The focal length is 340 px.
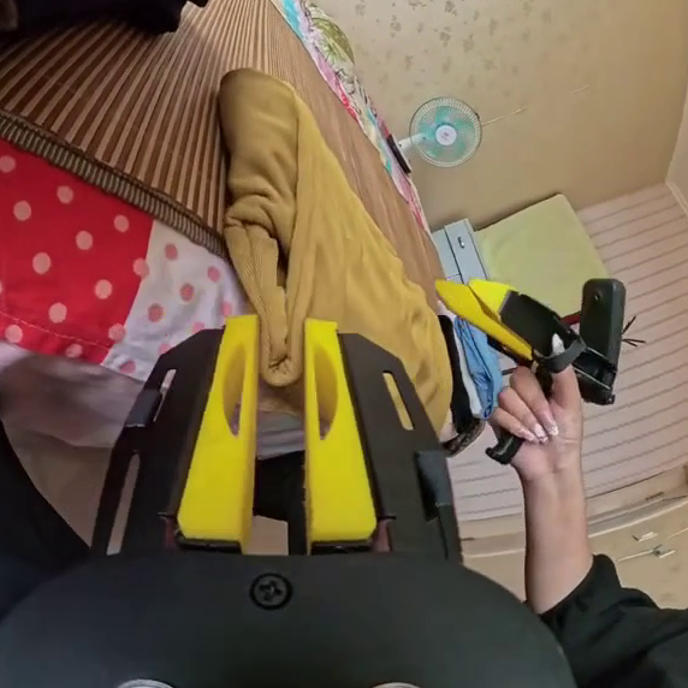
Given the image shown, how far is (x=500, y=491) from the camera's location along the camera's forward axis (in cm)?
245.2

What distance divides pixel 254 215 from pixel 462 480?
287.5cm

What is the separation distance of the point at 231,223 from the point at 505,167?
8.755ft

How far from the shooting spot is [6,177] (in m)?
0.080

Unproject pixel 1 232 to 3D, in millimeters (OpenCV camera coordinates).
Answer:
(-130, -43, 82)

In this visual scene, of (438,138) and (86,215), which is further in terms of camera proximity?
(438,138)

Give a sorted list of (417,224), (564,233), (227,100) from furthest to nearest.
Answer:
(564,233) > (417,224) > (227,100)

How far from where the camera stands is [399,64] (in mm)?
1431

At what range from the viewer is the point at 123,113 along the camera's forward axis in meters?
0.135

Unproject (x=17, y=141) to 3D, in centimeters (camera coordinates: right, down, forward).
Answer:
(-13.4, -8.6, 8.1)

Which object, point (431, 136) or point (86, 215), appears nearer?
point (86, 215)

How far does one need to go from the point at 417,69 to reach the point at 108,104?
197.3 centimetres

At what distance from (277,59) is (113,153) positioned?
0.484 m

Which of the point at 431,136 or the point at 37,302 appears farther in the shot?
the point at 431,136

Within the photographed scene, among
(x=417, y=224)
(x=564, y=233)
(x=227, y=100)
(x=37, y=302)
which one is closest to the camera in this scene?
(x=37, y=302)

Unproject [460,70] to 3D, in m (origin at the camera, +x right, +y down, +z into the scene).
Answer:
(0.713, -1.489, 1.472)

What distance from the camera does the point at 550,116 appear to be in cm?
174.3

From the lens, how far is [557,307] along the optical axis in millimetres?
2298

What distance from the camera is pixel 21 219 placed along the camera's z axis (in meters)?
0.088

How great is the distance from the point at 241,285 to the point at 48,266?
11.5cm

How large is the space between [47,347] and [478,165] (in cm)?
264.1

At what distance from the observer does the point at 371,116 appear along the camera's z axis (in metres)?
1.407

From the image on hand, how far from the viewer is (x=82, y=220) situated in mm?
112
